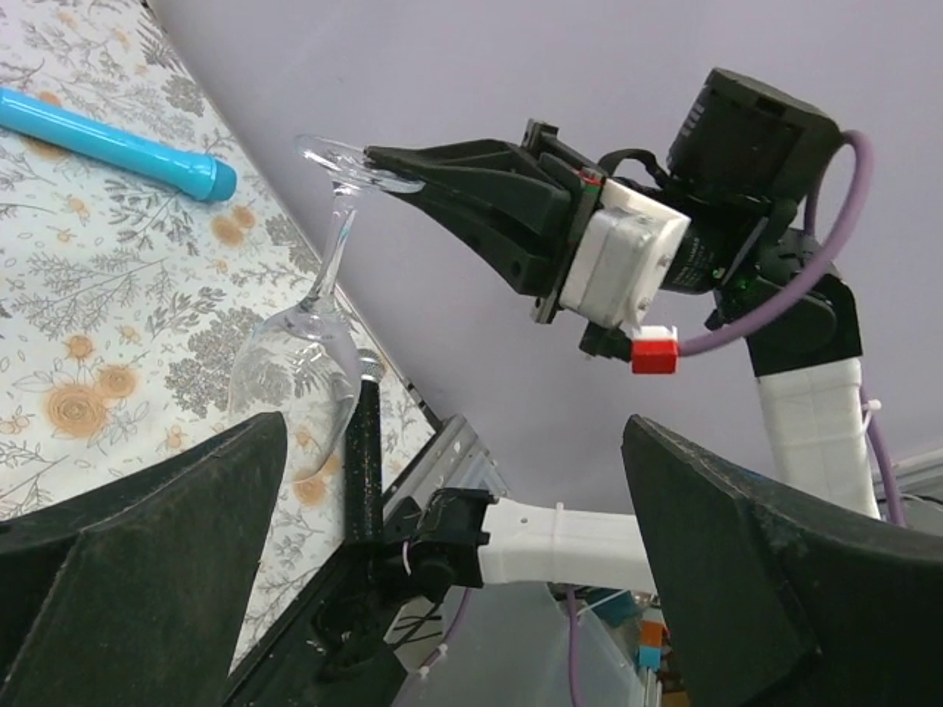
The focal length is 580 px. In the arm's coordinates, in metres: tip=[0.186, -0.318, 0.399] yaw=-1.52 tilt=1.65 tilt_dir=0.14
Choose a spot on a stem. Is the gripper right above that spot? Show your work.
Stem: pixel (345, 195)
Spot straight below the gripper: left of the image
Gap right in the image ≈ -0.015 m (measured parallel to the ground, though from here the point appears right of the landing spot)
Gap up in the image ≈ 0.181 m
Image right, in the arm's axes = (cos(yaw), sin(yaw)) = (cos(-1.52), sin(-1.52)) = (0.051, -0.999)
Image up, in the arm's axes = (-sin(yaw), cos(yaw)) = (0.999, 0.051)
Move = gap right × image right + gap up × image up = -0.015 × (0.051, -0.999) + 0.181 × (0.999, 0.051) = (0.180, 0.024) m
New position = tip + move = (0.186, -0.318) + (0.180, 0.024) = (0.366, -0.294) m
Length of the move = √(0.180² + 0.024²) = 0.182 m
Lined up (within 0.02 m)? 0.182 ≥ 0.02, so no
